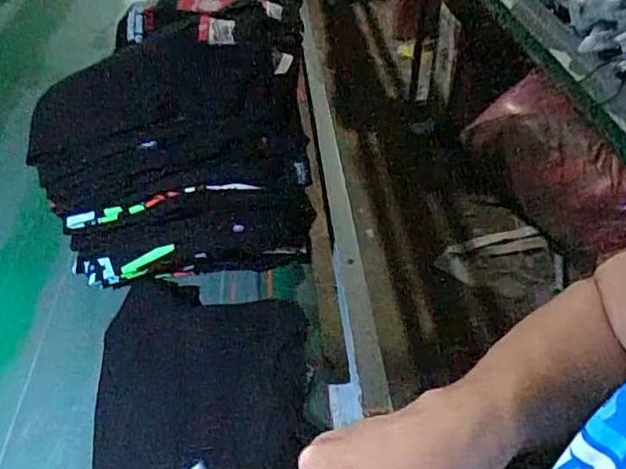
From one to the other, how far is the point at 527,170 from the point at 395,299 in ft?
2.01

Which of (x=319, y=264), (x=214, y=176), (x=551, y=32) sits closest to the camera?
(x=214, y=176)

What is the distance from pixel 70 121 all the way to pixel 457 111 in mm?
1893

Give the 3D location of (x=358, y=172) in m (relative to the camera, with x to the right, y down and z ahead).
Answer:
(0.167, -0.234, 2.142)

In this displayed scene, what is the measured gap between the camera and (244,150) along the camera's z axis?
1.915 ft

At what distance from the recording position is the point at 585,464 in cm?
29.8

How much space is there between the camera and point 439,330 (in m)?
1.91

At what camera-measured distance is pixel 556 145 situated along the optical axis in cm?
187.5

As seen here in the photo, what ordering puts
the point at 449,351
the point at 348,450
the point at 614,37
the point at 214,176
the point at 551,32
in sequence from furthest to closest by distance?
1. the point at 449,351
2. the point at 551,32
3. the point at 614,37
4. the point at 214,176
5. the point at 348,450

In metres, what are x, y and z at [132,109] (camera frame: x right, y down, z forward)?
(-0.185, -0.128, 0.556)

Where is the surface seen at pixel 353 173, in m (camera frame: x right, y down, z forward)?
(0.146, -0.229, 2.123)

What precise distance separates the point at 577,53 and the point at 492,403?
100.8 centimetres

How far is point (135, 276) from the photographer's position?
69.1 cm

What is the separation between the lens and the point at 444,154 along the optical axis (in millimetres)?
2206

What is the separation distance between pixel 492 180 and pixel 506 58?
1.525ft

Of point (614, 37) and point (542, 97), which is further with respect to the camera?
point (542, 97)

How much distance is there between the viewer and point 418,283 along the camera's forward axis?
6.713 ft

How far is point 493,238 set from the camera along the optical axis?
2.04 metres

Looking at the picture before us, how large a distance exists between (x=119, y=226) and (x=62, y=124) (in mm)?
140

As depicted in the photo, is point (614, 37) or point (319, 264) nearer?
point (319, 264)

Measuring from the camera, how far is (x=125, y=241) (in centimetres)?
65.3

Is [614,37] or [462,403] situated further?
[614,37]

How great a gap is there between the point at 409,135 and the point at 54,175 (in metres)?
1.89
